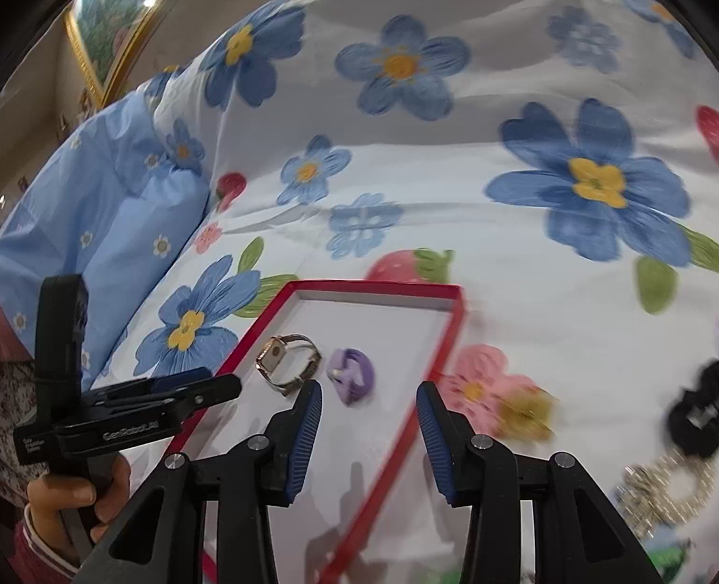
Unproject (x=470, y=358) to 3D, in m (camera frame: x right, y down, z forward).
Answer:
(0.082, 0.049, 0.199)

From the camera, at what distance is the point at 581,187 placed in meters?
0.252

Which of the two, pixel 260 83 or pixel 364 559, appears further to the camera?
pixel 260 83

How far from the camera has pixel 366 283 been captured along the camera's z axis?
27.8 cm

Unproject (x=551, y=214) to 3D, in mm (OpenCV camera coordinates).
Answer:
(198, -85, 247)

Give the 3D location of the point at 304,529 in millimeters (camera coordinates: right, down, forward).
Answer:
(-39, 160, 146)

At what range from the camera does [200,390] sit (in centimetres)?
16.0

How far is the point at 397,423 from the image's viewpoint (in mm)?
187

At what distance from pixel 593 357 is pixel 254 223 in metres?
0.500

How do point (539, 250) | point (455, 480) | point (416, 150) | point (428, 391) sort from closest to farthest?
point (455, 480)
point (428, 391)
point (539, 250)
point (416, 150)

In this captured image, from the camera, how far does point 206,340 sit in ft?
1.143

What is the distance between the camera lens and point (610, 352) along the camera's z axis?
145 mm

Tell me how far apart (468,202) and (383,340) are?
0.613ft

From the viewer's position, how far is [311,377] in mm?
252

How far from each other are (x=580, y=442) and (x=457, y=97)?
395 mm

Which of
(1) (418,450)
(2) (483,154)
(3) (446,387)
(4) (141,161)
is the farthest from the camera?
(4) (141,161)

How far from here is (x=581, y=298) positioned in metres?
0.181

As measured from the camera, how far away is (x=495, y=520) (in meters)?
0.044

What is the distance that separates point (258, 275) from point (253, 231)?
126 mm

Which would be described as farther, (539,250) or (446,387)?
(539,250)

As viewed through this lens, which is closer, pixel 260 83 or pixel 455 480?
pixel 455 480

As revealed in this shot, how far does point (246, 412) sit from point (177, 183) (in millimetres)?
612
